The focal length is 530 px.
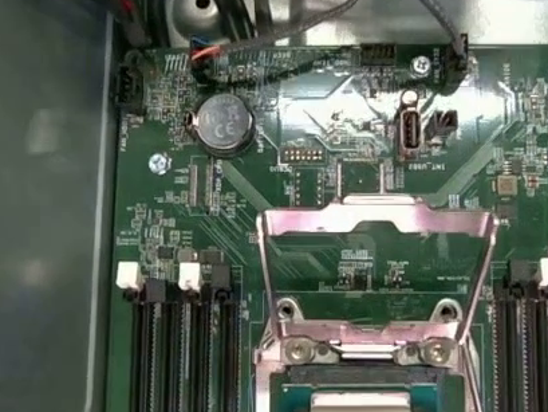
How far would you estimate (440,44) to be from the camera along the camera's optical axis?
0.189 meters

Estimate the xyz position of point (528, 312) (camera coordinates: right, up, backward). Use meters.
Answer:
(0.085, -0.035, -0.169)

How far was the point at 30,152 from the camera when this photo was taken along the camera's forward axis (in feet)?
0.494

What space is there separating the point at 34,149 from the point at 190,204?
56 mm

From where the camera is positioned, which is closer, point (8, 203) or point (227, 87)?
point (8, 203)

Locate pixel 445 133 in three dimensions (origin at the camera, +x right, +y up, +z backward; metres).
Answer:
(0.060, 0.025, -0.182)

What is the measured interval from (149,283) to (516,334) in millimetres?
122

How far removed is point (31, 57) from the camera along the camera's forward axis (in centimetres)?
15.1

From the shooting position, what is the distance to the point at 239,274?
0.187m

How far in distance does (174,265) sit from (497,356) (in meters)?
0.115

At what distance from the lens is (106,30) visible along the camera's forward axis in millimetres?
196

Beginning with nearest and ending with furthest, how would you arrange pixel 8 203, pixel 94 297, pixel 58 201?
pixel 8 203
pixel 58 201
pixel 94 297

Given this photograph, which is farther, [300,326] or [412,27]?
[412,27]

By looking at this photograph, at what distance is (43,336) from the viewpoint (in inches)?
6.18

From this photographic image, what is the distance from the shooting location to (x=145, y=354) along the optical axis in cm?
18.4

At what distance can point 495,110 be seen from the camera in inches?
7.20

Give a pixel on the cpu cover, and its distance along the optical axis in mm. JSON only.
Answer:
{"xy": [373, 212], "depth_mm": 130}

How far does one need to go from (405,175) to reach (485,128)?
0.109ft
